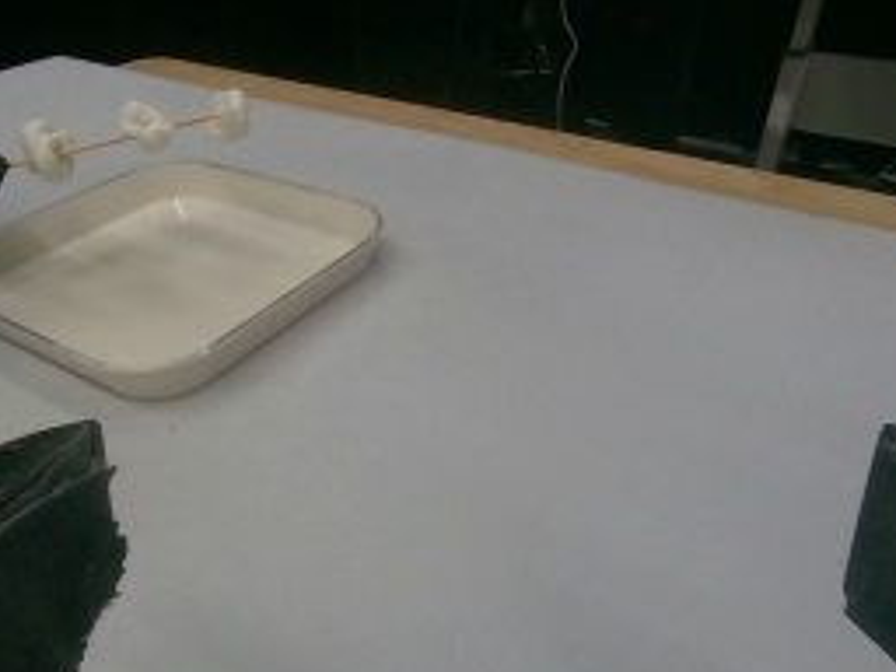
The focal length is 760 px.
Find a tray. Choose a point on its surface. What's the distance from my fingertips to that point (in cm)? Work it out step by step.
Where the fingertips would meet: pixel (461, 453), depth ≈ 11.2 cm
Tray: pixel (141, 278), depth ≈ 33.3 cm
Ahead = object depth - fingertip depth = 33.3 - 11.2 = 22.1 cm
Right of the fingertips ≈ -12.3 cm
Down from the fingertips ≈ -6.4 cm
Straight-line distance = √(ahead² + right² + down²) = √(22.1² + (-12.3)² + (-6.4)²) = 26.1 cm
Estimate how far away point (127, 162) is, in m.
0.45
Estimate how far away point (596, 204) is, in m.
0.38
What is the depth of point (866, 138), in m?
1.49
